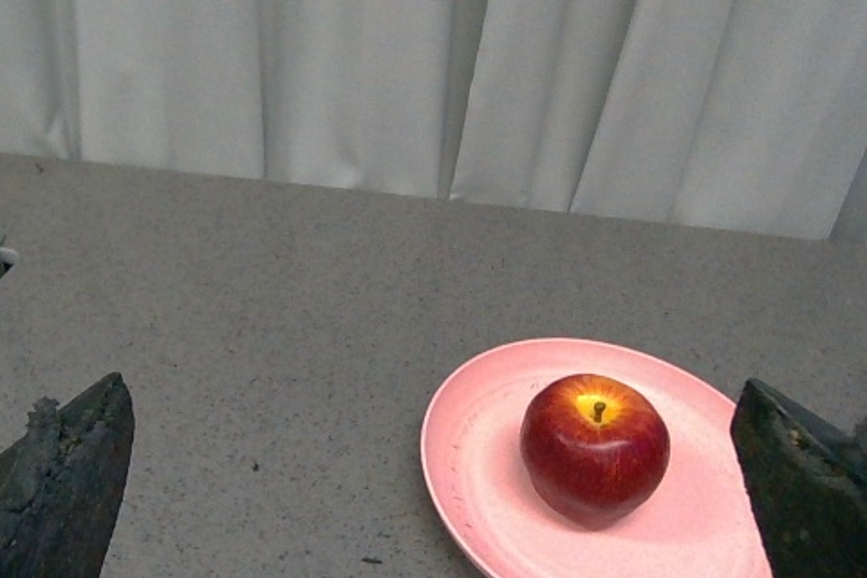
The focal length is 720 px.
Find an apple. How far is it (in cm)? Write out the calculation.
Position in the image: (596, 439)
Edges: (538, 393), (644, 499)
Span in the image = √((644 - 538)² + (499 - 393)²) = 150 px
Actual span ≈ 7.9 cm
Distance = focal length × actual span / span in the image = 720 × 7.9 / 150 = 37.9 cm
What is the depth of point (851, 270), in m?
0.695
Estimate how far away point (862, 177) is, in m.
0.712
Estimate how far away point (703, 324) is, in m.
0.606
